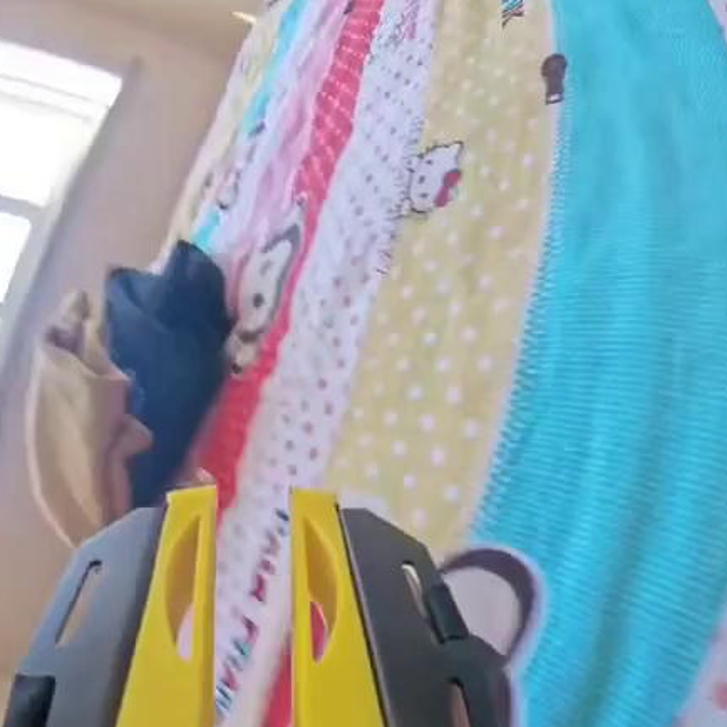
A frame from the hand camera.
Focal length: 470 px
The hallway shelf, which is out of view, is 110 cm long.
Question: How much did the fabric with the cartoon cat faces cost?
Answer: I can't tell its price from a photo.

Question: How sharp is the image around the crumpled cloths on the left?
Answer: Soft and blurry

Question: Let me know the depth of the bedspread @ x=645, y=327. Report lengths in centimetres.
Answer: 19.6 cm, roughly.

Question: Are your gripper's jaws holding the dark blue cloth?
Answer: No, the dark blue cloth is not between your jaws.

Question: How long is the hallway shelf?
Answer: The hallway shelf is 110 cm long.

